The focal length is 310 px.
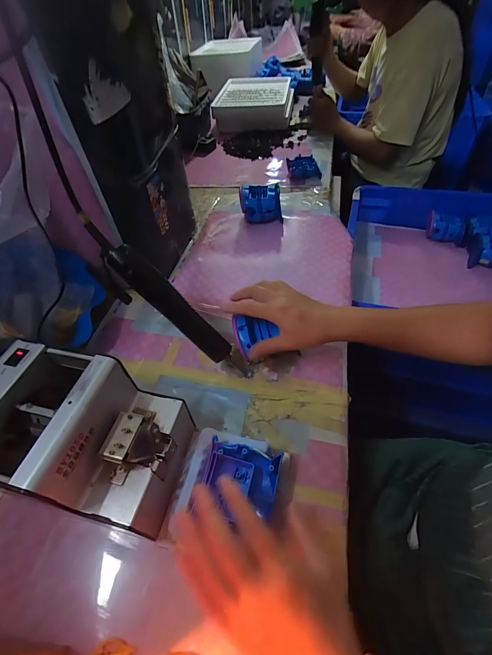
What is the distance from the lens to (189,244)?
0.640m

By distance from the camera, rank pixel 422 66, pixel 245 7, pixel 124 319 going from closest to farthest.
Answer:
pixel 124 319
pixel 422 66
pixel 245 7

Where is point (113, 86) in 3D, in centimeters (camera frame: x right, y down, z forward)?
(-15.1, -27.6, 35.0)

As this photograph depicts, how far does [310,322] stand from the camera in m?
0.376

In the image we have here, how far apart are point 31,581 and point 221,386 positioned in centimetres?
27.9

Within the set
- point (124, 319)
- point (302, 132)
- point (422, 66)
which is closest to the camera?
point (124, 319)

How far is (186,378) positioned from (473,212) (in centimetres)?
84.7

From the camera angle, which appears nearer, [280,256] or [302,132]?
[280,256]

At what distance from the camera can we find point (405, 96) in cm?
79.9

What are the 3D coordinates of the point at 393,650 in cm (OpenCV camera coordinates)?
(16.2, 35.6, 33.7)

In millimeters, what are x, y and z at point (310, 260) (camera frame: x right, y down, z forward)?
(120, -126, 574)

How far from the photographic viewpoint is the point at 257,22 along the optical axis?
1717 millimetres

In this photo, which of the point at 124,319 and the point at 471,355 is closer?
the point at 471,355

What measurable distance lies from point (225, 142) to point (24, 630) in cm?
117.0

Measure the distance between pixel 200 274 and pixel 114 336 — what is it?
18.6 cm

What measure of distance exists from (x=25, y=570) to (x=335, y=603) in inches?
12.06

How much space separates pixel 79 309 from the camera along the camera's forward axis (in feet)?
1.650

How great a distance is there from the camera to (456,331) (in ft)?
1.243

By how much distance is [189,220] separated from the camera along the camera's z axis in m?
0.671

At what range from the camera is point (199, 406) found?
41.6 cm

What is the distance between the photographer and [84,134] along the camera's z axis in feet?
1.157

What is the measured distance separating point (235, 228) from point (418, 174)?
29.38 inches

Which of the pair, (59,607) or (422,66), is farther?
(422,66)
